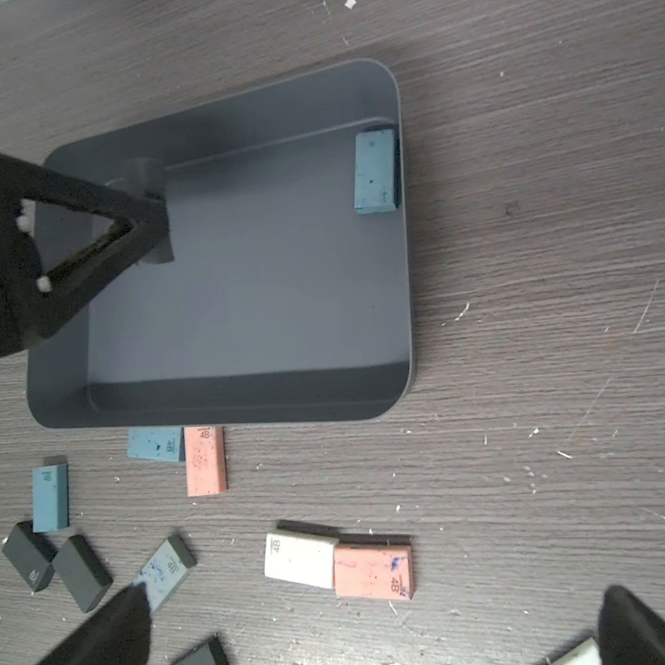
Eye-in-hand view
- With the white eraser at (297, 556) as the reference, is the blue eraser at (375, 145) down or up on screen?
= up
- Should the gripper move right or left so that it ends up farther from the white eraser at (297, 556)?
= right
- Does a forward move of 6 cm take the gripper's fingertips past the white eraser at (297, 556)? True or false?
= False
